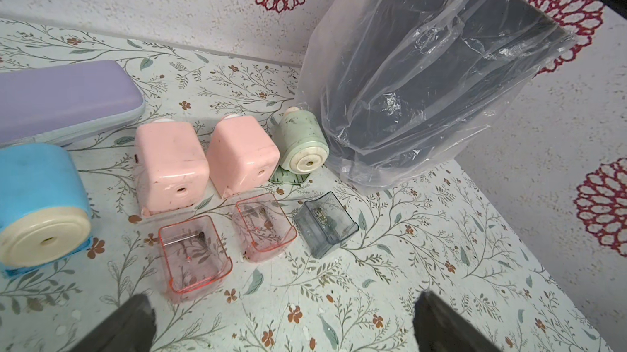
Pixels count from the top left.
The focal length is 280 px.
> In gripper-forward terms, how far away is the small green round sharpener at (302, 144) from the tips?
23.0 cm
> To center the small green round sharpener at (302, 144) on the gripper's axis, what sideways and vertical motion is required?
1.2 cm to the right; 5.4 cm down
